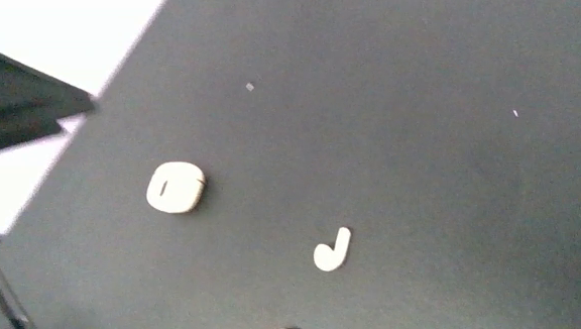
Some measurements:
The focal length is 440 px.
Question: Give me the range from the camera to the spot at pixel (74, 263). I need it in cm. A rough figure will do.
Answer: 46 centimetres.

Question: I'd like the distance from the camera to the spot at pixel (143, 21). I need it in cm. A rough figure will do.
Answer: 67 centimetres.

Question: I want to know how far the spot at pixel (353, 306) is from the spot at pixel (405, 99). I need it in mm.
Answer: 152 millimetres.

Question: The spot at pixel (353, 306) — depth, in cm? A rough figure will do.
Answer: 27 centimetres.

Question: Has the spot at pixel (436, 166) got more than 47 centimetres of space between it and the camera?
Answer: Nope.

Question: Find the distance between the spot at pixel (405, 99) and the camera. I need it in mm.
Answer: 320 millimetres.

